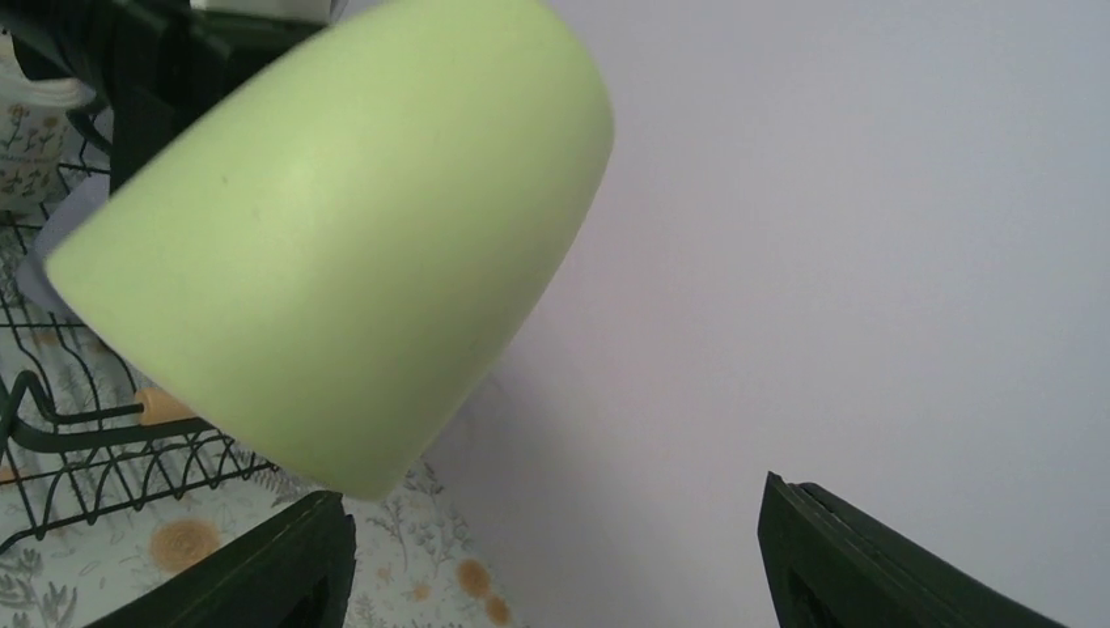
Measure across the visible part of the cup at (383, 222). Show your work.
Actual size ≈ 7.1 cm
Endpoints: (231, 94), (515, 334)
Size in the image = √((515 − 231)² + (334 − 94)²) = 372 px
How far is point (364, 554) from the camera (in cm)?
51.3
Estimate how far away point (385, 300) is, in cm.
9.8
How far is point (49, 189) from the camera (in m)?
0.50
